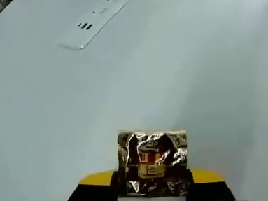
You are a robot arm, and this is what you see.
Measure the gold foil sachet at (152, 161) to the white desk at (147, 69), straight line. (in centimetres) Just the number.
9.6
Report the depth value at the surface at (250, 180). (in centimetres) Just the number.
10.3
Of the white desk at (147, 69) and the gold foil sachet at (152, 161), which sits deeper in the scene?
white desk
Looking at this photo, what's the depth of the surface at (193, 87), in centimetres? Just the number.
14.9
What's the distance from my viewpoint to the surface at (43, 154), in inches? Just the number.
5.2
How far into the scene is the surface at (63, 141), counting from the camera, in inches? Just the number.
5.4
